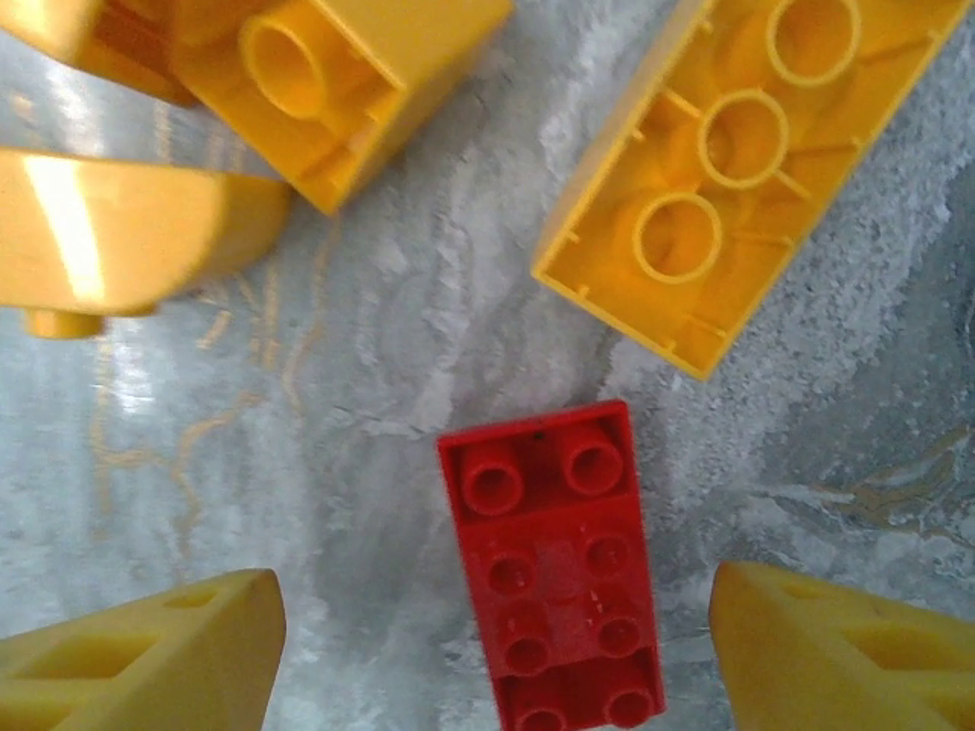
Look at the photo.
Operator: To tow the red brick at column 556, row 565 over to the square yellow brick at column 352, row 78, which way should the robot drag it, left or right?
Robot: Left.
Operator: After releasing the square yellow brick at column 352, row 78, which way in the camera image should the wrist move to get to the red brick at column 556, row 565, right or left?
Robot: Right.
